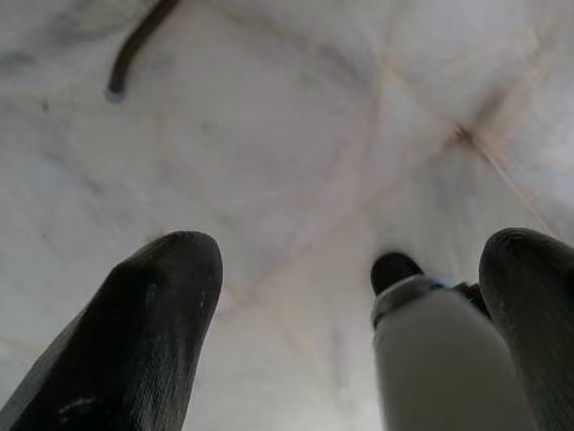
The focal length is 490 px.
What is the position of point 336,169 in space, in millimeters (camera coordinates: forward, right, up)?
(662, 67, 63)

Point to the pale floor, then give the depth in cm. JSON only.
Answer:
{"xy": [288, 69], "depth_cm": 67.5}

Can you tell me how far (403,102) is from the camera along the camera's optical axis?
64.4cm

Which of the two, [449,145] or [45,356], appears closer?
[45,356]

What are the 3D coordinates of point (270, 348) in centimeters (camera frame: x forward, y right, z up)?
(68.3, -2.3, -18.5)

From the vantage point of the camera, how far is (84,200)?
2.440ft

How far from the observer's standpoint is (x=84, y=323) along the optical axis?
6.5cm

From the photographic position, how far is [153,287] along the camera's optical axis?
71 mm

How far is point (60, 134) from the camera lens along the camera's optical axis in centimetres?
77.2

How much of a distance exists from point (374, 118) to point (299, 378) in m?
0.370

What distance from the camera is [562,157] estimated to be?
1.983ft

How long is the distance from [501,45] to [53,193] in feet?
2.220

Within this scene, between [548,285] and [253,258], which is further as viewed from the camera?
[253,258]

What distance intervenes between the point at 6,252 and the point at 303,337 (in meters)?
0.487

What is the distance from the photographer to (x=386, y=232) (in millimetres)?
648

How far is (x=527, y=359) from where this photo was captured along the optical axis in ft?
0.274
